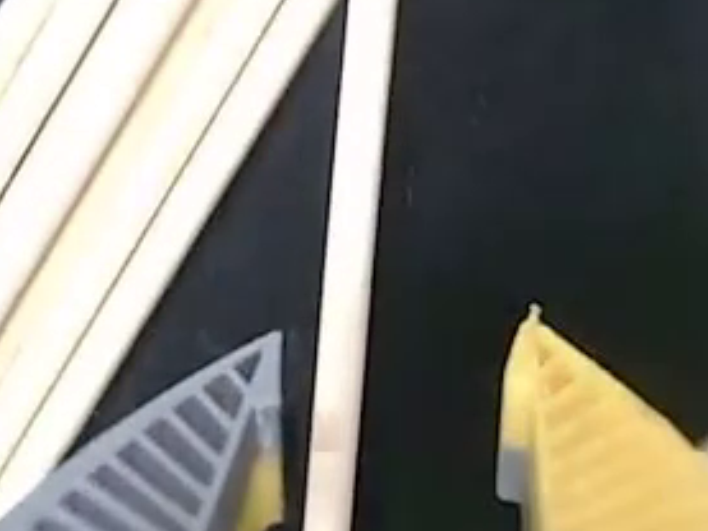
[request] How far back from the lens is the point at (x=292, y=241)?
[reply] 14.2cm.
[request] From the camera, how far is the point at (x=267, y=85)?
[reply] 13.9cm.
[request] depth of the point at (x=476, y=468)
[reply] 14.5cm.
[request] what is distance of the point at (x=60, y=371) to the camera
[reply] 14.3cm.
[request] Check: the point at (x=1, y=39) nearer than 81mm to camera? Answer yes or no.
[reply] No.
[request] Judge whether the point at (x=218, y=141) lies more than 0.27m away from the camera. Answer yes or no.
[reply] No.
